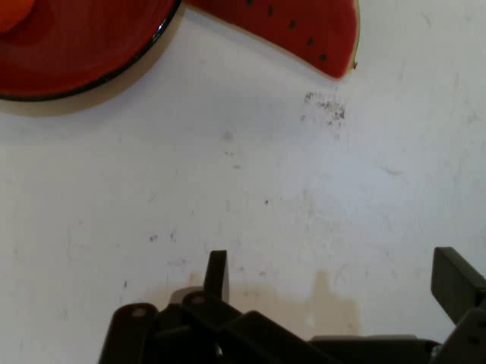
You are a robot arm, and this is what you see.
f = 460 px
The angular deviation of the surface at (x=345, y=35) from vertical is 53 degrees.
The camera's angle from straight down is 7 degrees.
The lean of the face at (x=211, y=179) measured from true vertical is 90 degrees.
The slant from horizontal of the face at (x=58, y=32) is 1 degree.
